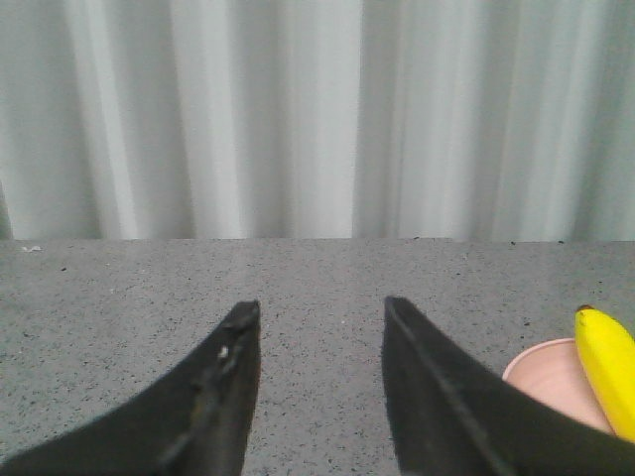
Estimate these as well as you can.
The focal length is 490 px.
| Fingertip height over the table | 20cm |
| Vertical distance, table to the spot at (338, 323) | 0cm |
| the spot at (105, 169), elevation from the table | 10cm |
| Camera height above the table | 27cm |
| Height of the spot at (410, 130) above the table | 15cm |
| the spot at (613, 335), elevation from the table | 6cm |
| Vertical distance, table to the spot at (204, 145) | 13cm |
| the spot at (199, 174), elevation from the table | 9cm |
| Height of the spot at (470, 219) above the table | 3cm |
